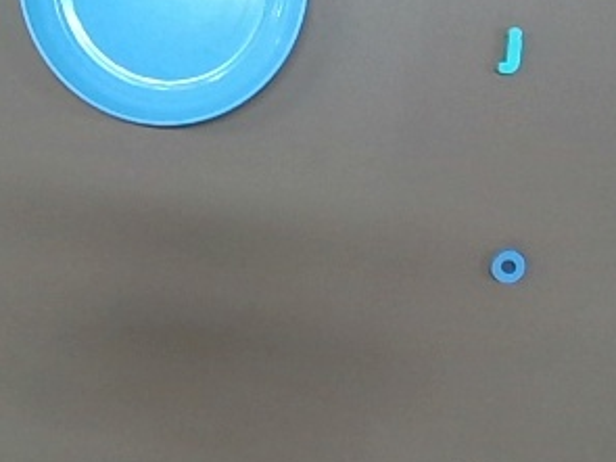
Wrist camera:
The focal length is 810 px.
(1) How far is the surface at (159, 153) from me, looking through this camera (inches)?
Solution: about 23.2 inches
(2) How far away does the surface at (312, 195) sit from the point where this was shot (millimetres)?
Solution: about 599 millimetres
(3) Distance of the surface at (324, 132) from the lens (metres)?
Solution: about 0.589 metres
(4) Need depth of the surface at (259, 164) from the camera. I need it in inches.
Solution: about 23.3 inches
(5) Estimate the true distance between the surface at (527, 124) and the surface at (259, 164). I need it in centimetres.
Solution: about 19.7 centimetres
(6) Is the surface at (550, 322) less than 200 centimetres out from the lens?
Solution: yes
